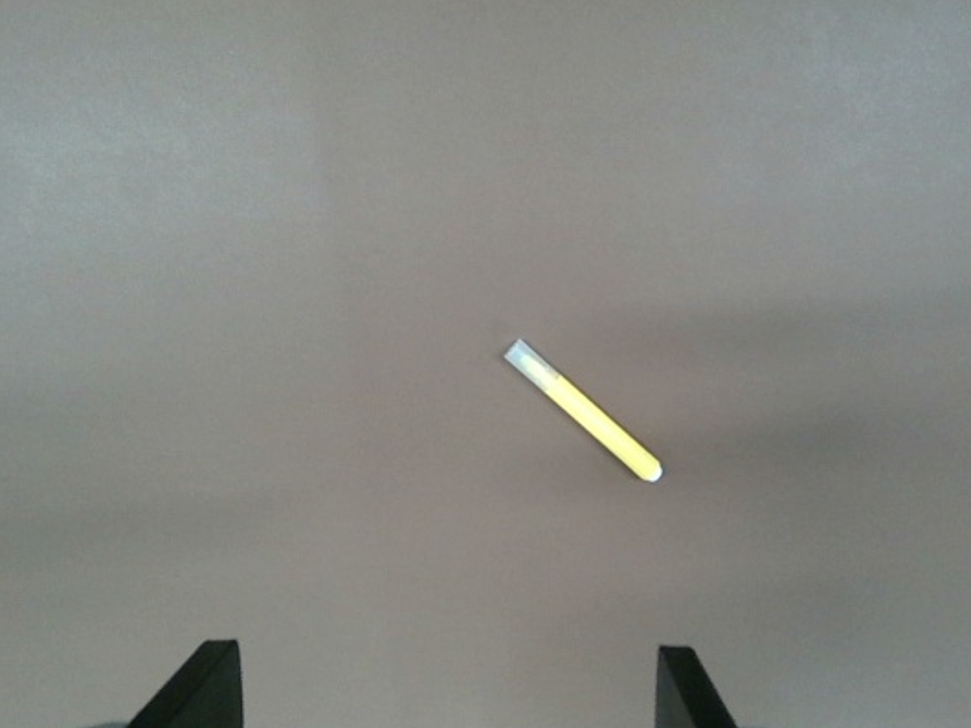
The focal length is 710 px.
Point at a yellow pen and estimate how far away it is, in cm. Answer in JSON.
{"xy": [584, 415], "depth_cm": 46.1}
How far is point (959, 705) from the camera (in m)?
0.550
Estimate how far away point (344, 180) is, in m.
0.423
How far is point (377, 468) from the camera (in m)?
0.474
